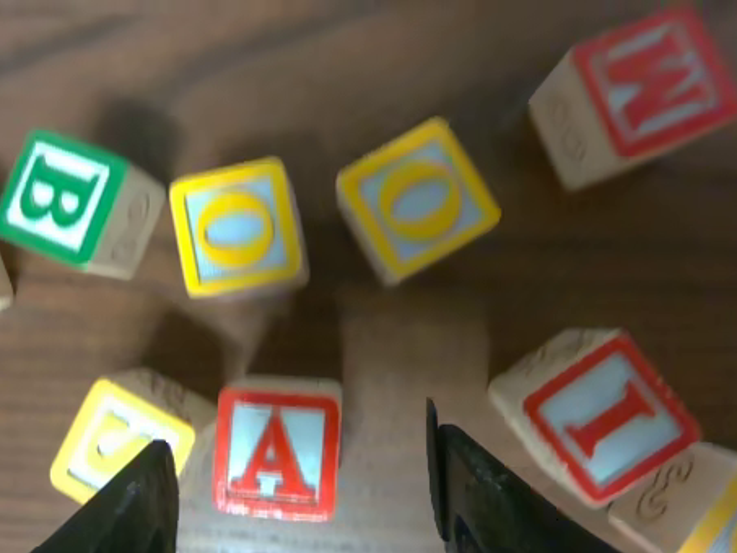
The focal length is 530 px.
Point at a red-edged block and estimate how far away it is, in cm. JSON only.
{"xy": [275, 465], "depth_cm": 12.5}
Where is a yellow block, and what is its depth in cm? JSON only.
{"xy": [405, 243], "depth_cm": 12.7}
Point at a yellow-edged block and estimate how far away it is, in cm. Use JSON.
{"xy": [236, 217], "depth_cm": 13.1}
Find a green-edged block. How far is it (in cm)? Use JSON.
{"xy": [80, 204], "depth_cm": 13.6}
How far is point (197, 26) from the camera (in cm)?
16.7
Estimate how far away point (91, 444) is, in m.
0.131
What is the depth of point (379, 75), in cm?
16.0
